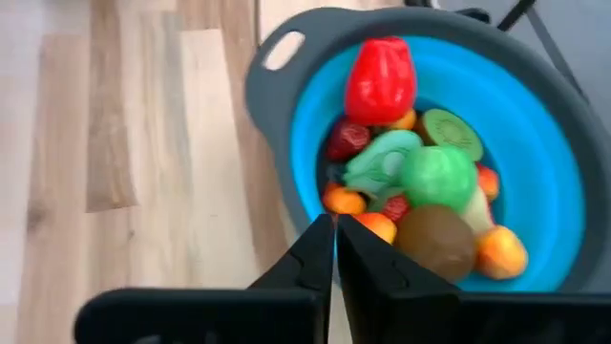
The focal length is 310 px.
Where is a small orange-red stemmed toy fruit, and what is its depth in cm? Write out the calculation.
Position in the image: (380, 225)
Edges: (365, 213), (395, 236)
Span in pixels = √((395 − 365)² + (236 − 213)²) = 38 px
Actual span ≈ 2.2 cm
Distance from the camera = focal length × actual span / span in pixels = 310 × 2.2 / 38 = 17.9 cm
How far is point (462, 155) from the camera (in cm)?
19.8
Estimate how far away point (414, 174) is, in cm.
19.8
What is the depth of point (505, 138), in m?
0.225
